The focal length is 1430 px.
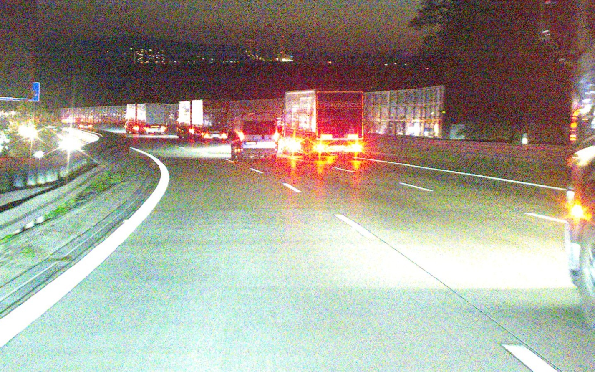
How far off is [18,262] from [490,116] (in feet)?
211

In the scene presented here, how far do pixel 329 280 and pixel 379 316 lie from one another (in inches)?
125

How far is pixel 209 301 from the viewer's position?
13623 mm

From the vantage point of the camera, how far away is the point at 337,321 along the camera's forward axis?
1207 centimetres

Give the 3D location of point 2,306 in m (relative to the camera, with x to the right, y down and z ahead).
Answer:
(-2.75, 1.12, 13.28)

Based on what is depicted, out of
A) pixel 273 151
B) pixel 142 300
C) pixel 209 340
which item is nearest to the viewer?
pixel 209 340

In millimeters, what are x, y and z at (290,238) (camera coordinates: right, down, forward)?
(-106, 807, 22078)

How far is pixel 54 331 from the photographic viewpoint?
37.6 feet

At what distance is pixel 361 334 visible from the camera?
37.3ft

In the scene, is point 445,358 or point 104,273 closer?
point 445,358

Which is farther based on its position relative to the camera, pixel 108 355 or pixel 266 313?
pixel 266 313

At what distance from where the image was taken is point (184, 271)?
1654cm

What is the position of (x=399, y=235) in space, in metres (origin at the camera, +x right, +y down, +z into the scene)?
(1.59, 0.77, 22.46)

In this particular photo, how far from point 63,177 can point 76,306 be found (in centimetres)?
1238

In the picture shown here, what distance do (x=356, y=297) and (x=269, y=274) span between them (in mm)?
2519

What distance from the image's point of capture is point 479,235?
73.8ft

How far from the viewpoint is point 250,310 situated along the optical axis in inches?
506

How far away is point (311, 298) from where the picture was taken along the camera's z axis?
1381 cm

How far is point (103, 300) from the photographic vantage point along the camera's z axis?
13.6 m

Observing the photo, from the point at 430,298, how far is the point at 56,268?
551cm

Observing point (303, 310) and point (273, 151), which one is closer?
point (303, 310)

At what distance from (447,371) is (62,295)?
5599 mm

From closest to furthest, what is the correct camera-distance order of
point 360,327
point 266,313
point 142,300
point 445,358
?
1. point 445,358
2. point 360,327
3. point 266,313
4. point 142,300
